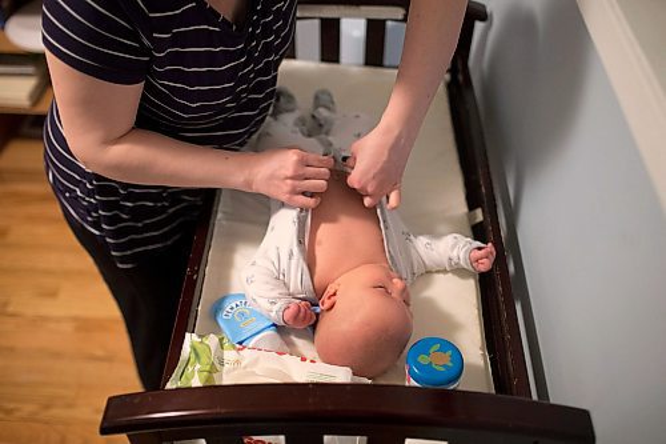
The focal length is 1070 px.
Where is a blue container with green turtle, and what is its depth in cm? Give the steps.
Position in the image: (434, 363)
Opposite edges: (406, 360), (464, 366)
Size in pixels = √((464 − 406)² + (366 − 360)²) = 58 px
Physical size ≈ 7.4 cm
Depth = focal length × physical size / size in pixels = 1070 × 7.4 / 58 = 136.5 cm
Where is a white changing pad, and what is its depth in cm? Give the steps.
Position in the image: (416, 210)
Opposite edges: (280, 68), (490, 391)
Size in pixels = √((490 − 280)² + (391 − 68)²) = 385 px
Physical size ≈ 59.7 cm
Depth = focal length × physical size / size in pixels = 1070 × 59.7 / 385 = 165.9 cm
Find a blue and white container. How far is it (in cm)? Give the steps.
Position in the image: (240, 319)
Opposite edges: (215, 303), (276, 332)
Size in pixels = √((276 − 215)² + (332 − 303)²) = 68 px
Physical size ≈ 9.4 cm
Depth = focal length × physical size / size in pixels = 1070 × 9.4 / 68 = 147.9 cm
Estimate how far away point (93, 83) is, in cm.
125.3
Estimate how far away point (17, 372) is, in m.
2.07
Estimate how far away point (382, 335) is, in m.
1.40
